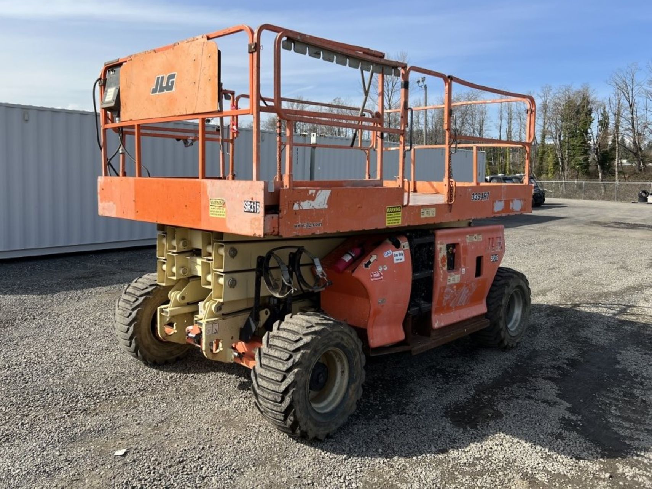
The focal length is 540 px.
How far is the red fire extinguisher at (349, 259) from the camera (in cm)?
416.4
